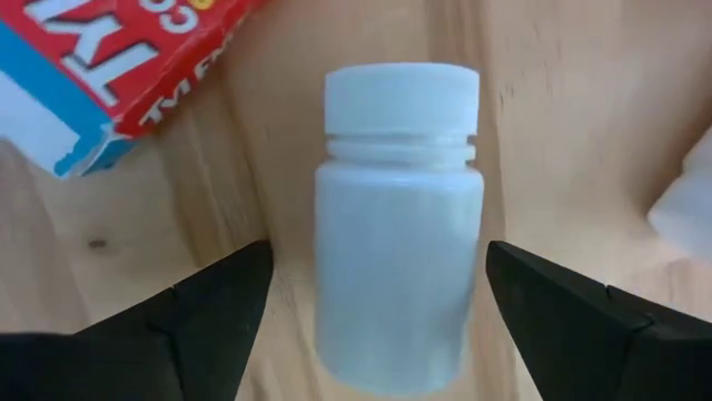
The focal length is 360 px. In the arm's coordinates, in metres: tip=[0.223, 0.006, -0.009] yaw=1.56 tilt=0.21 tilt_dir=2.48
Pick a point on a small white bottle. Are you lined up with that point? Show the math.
Small white bottle: at (397, 223)
Where the gripper would land: (389, 263)
Gap right in the picture ≈ -0.004 m
Gap up in the picture ≈ 0.019 m
Picture right, in the arm's axes = (cos(yaw), sin(yaw)) = (cos(1.56), sin(1.56)) = (0.011, 1.000)
Picture up, in the arm's axes = (-sin(yaw), cos(yaw)) = (-1.000, 0.011)
Move = gap right × picture right + gap up × picture up = -0.004 × (0.011, 1.000) + 0.019 × (-1.000, 0.011) = (-0.019, -0.004) m
New position = tip + move = (0.223, 0.006) + (-0.019, -0.004) = (0.204, 0.002) m
Distance to move = √((-0.019)² + (-0.004)²) = 0.019 m
Lined up (within 0.02 m)? 0.019 < 0.02, so yes
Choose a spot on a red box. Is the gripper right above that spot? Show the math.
Red box: at (122, 56)
Where the gripper would land: (389, 263)
Gap right in the picture ≈ -0.063 m
Gap up in the picture ≈ 0.055 m
Picture right, in the arm's axes = (cos(yaw), sin(yaw)) = (cos(1.56), sin(1.56)) = (0.011, 1.000)
Picture up, in the arm's axes = (-sin(yaw), cos(yaw)) = (-1.000, 0.011)
Move = gap right × picture right + gap up × picture up = -0.063 × (0.011, 1.000) + 0.055 × (-1.000, 0.011) = (-0.056, -0.062) m
New position = tip + move = (0.223, 0.006) + (-0.056, -0.062) = (0.167, -0.056) m
Distance to move = √((-0.056)² + (-0.062)²) = 0.084 m
Lined up (within 0.02 m)? 0.084 ≥ 0.02, so no
